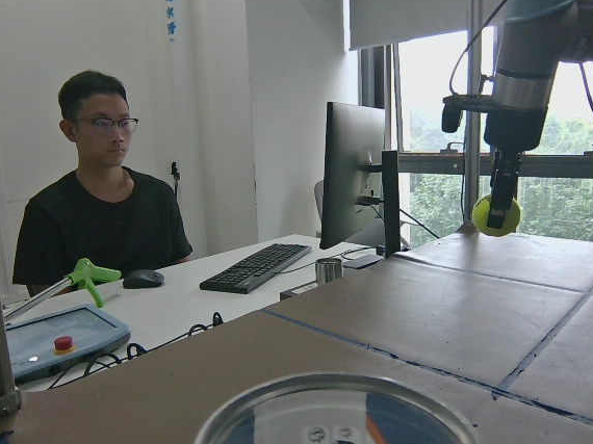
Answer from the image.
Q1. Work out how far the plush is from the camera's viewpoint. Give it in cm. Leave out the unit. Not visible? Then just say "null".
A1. null

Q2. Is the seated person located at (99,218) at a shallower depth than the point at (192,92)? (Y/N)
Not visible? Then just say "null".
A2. Y.

